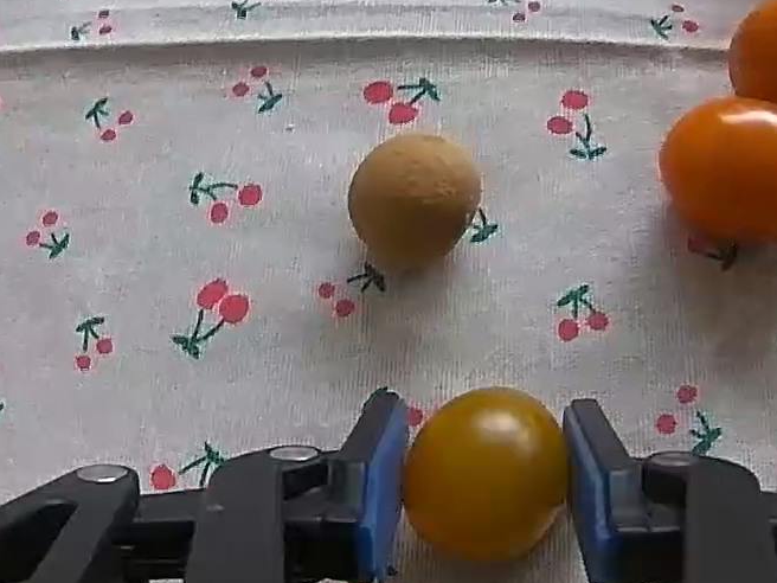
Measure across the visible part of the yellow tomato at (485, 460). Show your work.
Actual size ≈ 2.8 cm
Endpoints: (485, 389), (485, 562)
Size in pixels = 562 - 389 = 173 px
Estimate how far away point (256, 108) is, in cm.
20.4
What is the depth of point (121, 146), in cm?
19.9
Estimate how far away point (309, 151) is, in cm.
19.8
